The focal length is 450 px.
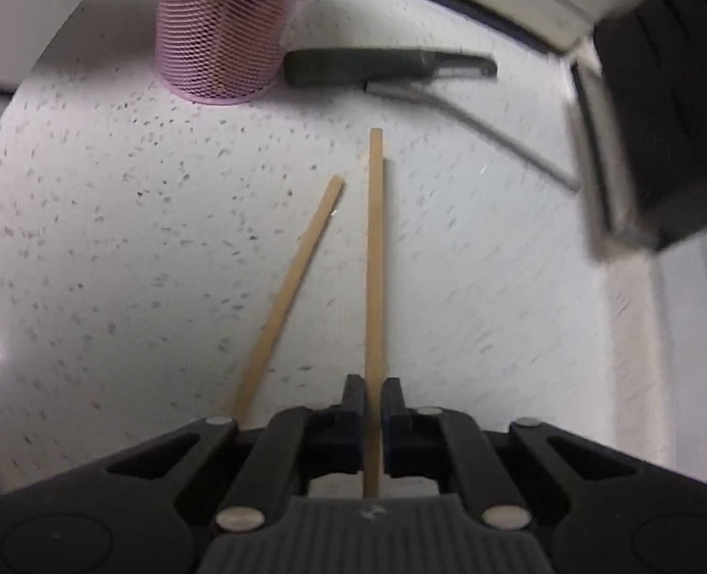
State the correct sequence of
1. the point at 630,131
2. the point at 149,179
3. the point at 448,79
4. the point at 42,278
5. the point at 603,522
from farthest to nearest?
the point at 448,79 → the point at 630,131 → the point at 149,179 → the point at 42,278 → the point at 603,522

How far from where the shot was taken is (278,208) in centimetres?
22.5

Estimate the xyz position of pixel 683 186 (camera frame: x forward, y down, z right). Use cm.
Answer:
(19.4, -5.5, 17.9)

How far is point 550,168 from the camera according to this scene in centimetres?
30.5

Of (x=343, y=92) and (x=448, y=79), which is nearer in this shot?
(x=343, y=92)

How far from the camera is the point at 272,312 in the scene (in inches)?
8.12

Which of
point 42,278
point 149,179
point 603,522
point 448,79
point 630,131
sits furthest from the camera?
point 448,79

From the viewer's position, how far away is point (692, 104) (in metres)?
0.19

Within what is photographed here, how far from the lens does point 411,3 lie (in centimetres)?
32.3

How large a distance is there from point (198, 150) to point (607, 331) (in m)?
0.28

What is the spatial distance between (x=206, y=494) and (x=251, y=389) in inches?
4.95

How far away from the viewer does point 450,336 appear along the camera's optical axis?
23.6cm

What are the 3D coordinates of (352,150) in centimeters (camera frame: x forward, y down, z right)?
(25.2, -7.8, -0.1)

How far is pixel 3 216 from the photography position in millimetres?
173

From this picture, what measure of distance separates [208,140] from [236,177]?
0.092 feet

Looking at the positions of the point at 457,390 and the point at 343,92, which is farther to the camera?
the point at 343,92

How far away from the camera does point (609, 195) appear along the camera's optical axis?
24.9 centimetres

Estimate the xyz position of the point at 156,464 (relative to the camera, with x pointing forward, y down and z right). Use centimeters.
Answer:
(7.2, 3.2, -3.6)

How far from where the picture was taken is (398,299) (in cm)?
23.2

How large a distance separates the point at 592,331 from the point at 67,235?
315 mm

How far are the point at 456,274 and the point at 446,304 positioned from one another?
20 millimetres

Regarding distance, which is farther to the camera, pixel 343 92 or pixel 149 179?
pixel 343 92

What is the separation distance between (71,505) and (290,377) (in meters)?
0.15
